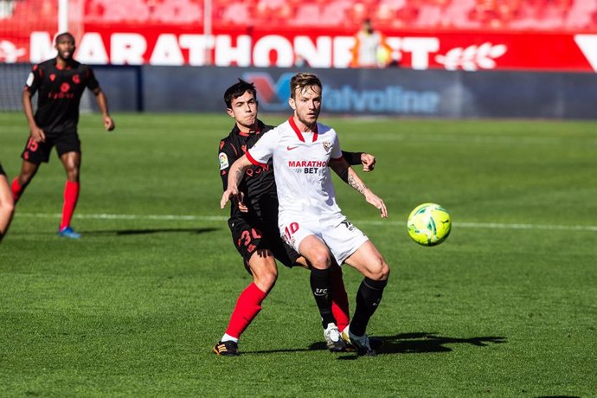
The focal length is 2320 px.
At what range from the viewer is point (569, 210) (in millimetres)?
31156

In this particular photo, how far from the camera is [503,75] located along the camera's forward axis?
205 feet

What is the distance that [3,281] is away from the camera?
19953mm

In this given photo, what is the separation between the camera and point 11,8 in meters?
77.7

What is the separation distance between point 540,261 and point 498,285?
2846mm

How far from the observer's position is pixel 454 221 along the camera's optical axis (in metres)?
29.0

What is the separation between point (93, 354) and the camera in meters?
14.7

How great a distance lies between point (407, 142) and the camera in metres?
50.5

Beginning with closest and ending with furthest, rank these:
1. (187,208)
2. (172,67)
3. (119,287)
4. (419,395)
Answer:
(419,395) < (119,287) < (187,208) < (172,67)

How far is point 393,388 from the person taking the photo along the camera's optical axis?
43.5 feet

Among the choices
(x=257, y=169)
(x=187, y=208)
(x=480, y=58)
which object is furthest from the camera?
(x=480, y=58)

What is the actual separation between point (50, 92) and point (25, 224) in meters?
1.74

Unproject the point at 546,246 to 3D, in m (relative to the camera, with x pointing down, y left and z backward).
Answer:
(0.52, -2.72, -25.44)

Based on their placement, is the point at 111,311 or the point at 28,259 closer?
the point at 111,311

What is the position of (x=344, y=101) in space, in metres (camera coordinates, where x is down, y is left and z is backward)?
(-2.67, -1.27, -63.69)

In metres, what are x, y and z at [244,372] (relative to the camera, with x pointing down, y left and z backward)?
(1.04, 0.33, -13.96)

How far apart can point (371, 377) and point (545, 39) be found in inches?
2420

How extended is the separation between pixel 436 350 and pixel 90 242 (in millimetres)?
10060

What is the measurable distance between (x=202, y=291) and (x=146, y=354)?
487cm

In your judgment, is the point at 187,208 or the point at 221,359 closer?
the point at 221,359

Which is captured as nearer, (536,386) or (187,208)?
(536,386)

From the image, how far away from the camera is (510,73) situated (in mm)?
62406

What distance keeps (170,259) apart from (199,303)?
447 centimetres
